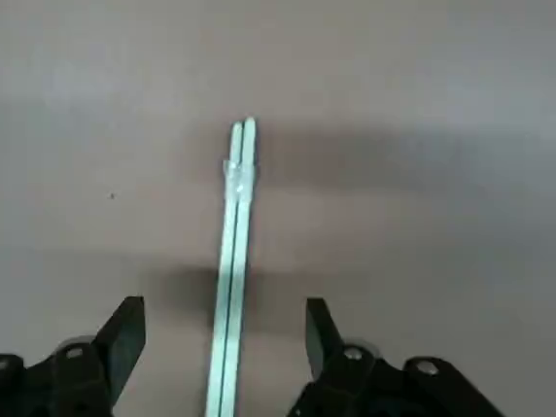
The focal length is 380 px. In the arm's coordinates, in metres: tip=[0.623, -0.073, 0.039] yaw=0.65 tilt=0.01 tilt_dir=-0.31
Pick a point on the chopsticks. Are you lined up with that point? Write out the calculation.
Chopsticks: pixel (236, 253)
Spot straight below the gripper: (231, 276)
Gap right in the picture ~ 0.003 m
Gap up in the picture ~ 0.013 m
Picture right, in the arm's axes = (cos(yaw), sin(yaw)) = (cos(0.65), sin(0.65)) = (0.796, 0.605)
Picture up, in the arm's axes = (-sin(yaw), cos(yaw)) = (-0.605, 0.796)
Move = gap right * picture right + gap up * picture up = 0.003 * (0.796, 0.605) + 0.013 * (-0.605, 0.796) = (-0.005, 0.012) m
Target = tip + move = (0.623, -0.073) + (-0.005, 0.012) = (0.618, -0.061) m
Distance to move = sqrt((-0.005)**2 + 0.012**2) = 0.013 m
Lined up (within 0.02 m)? 0.013 < 0.02, so yes
